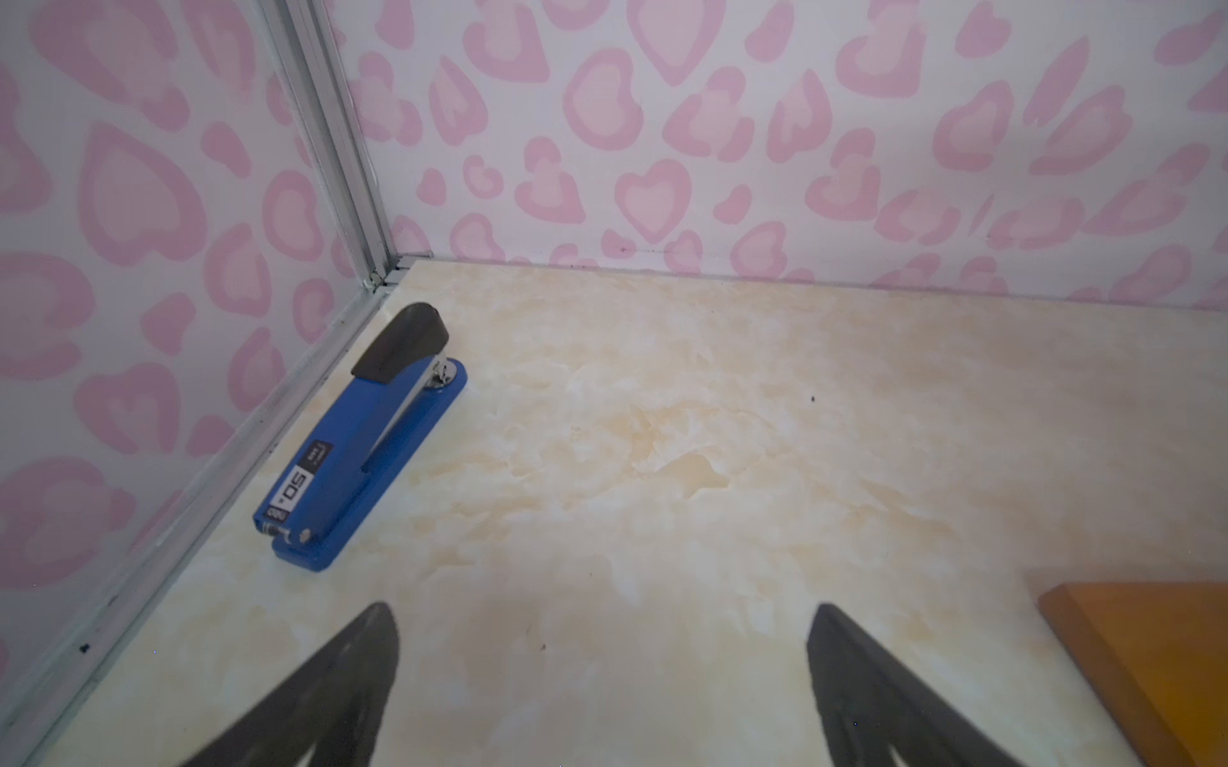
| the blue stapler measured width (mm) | 51 |
